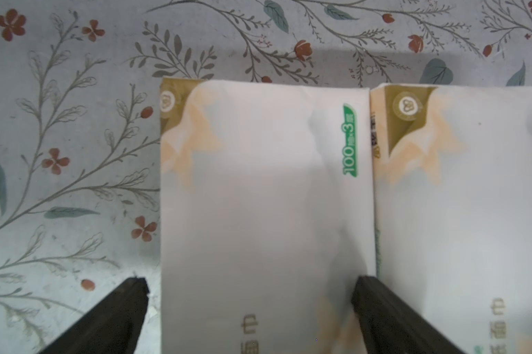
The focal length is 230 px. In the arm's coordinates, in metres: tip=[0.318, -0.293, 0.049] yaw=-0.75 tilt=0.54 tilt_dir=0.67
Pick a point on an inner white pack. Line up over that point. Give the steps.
Inner white pack: at (267, 180)
Going straight down, the gripper lands at: (256, 289)
Gap right in the image ~ 0.003 m
Gap up in the image ~ 0.042 m
Image right, in the arm's axes = (cos(yaw), sin(yaw)) = (cos(-0.75), sin(-0.75)) = (0.732, -0.682)
Image up, in the arm's axes = (-sin(yaw), cos(yaw)) = (0.682, 0.732)
Move = gap right * image right + gap up * image up = 0.003 * (0.732, -0.682) + 0.042 * (0.682, 0.732) = (0.031, 0.029) m
New position = tip + move = (0.318, -0.293) + (0.031, 0.029) = (0.349, -0.264) m
Length of the move = sqrt(0.031**2 + 0.029**2) = 0.042 m
Lined up already (within 0.02 m)? 0.042 >= 0.02, so no
